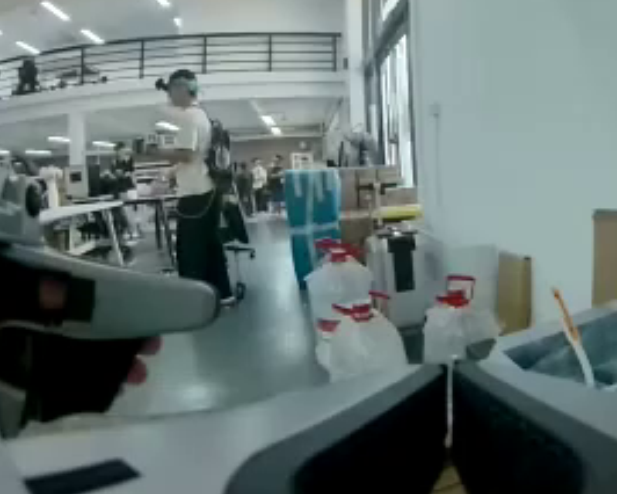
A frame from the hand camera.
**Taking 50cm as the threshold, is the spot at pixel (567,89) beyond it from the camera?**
yes

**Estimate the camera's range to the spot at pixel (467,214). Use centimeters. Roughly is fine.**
168cm

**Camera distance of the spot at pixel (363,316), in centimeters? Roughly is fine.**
116cm

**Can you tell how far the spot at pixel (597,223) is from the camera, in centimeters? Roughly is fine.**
76cm

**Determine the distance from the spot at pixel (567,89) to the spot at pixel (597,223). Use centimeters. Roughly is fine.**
45cm

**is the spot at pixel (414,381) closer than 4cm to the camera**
no

